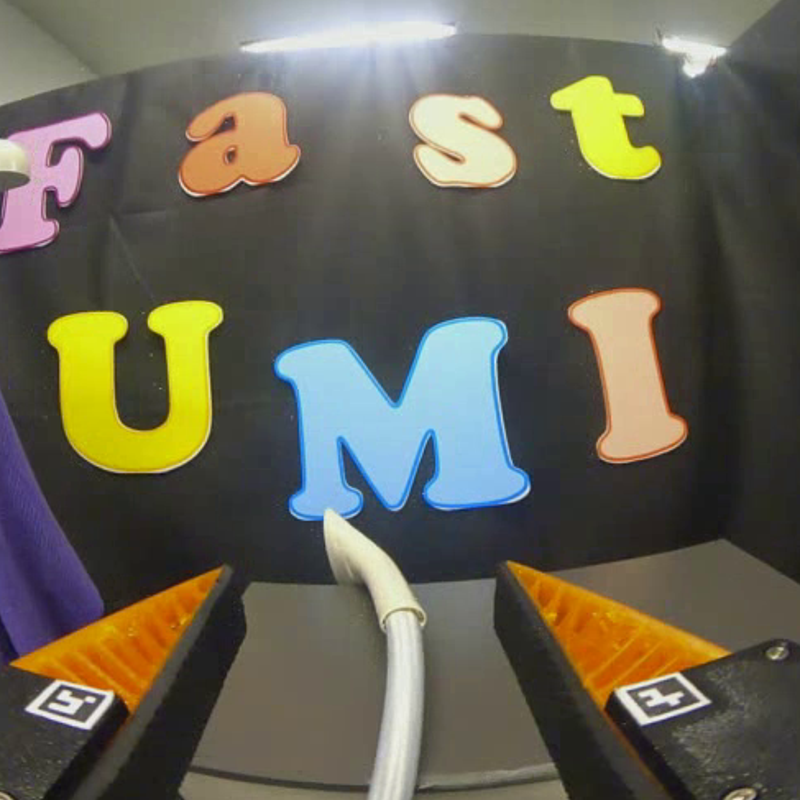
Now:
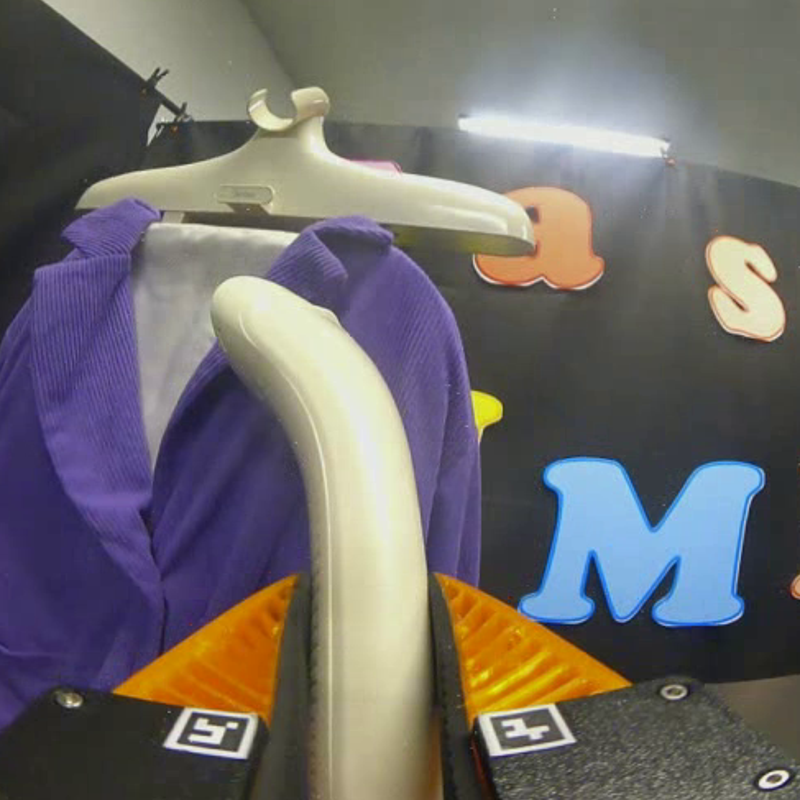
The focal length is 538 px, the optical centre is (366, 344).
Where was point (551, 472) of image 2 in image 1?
[281, 363]
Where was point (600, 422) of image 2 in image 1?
[321, 305]
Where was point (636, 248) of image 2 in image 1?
[337, 128]
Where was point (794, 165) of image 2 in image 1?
[598, 27]
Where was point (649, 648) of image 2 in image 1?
[439, 535]
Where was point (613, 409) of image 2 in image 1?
[332, 289]
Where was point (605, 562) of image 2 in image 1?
[357, 448]
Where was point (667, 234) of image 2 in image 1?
[370, 107]
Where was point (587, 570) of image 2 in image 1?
[342, 459]
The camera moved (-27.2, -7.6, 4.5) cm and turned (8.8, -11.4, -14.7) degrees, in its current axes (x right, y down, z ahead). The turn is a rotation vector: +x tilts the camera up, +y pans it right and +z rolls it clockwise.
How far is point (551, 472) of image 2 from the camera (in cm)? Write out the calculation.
In image 1: (281, 363)
Lens distortion: too large to triangulate
Depth by eye ≈ 75.7 cm
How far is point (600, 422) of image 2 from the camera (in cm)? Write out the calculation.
In image 1: (321, 305)
Lens distortion: too large to triangulate
Depth by eye ≈ 77.1 cm
